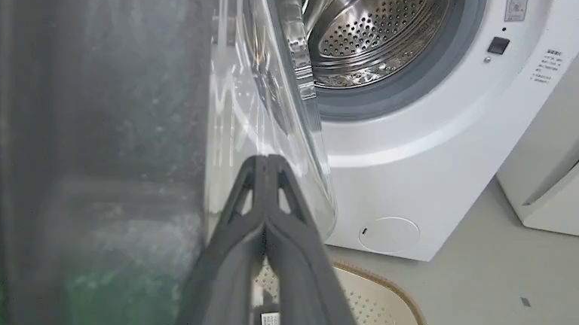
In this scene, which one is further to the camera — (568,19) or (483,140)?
(483,140)

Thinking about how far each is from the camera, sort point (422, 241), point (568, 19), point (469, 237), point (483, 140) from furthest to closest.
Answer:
1. point (469, 237)
2. point (422, 241)
3. point (483, 140)
4. point (568, 19)

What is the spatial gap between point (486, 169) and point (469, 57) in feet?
0.661

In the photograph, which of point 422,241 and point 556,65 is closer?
point 556,65

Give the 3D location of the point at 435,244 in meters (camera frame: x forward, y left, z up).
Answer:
(0.750, -0.288, -0.165)

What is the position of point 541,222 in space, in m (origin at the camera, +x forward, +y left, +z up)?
(0.942, -0.631, -0.151)

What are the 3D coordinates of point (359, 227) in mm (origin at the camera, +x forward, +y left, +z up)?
(729, -135, -127)

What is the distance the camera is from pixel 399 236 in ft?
2.427

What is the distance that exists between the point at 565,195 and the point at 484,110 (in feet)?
1.639

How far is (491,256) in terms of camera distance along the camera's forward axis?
876mm

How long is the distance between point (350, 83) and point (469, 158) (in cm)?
22.7

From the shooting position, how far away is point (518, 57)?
0.506 metres

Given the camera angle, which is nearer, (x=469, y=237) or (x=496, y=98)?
(x=496, y=98)

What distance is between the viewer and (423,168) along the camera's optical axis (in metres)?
0.624

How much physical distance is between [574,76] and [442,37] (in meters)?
0.533

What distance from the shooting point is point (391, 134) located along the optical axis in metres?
0.603

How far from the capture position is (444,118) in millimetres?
581

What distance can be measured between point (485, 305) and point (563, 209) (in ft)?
1.116

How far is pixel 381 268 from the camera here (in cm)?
78.7

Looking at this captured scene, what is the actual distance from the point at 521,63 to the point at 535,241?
618mm

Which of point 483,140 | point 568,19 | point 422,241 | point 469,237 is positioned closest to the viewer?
point 568,19

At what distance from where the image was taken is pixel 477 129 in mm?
567

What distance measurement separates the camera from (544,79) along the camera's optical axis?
1.665 ft
